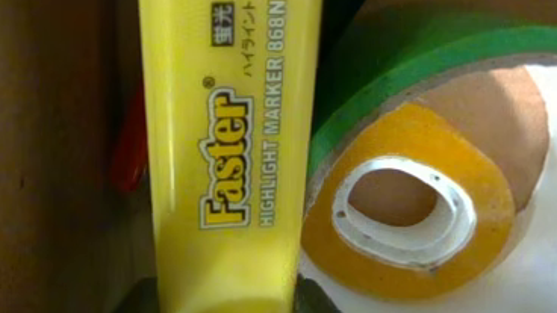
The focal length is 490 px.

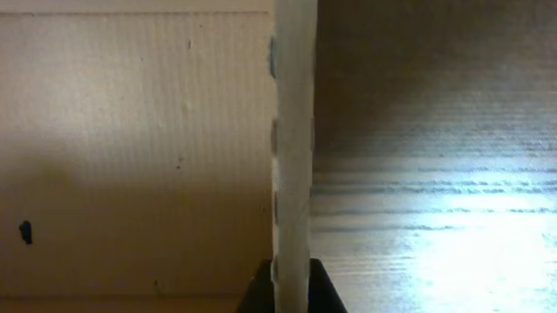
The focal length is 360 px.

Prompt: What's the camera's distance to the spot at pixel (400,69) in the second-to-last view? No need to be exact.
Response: 90mm.

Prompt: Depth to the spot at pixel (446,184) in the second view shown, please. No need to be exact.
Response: 157mm.

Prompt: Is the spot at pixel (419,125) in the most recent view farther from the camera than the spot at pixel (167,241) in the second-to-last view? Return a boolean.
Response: True

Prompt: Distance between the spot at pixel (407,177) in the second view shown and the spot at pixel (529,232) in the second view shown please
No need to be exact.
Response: 68mm.

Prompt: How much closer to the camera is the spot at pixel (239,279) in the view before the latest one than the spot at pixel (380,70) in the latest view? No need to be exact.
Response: 63mm.

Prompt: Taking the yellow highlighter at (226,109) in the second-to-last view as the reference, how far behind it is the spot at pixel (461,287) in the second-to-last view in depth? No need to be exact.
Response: 80mm.

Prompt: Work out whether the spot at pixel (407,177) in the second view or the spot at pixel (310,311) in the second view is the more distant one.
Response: The spot at pixel (407,177) in the second view.

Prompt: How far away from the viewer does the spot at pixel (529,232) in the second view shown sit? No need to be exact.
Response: 164mm.

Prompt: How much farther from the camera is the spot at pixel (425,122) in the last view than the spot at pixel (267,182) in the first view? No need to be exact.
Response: 76mm.

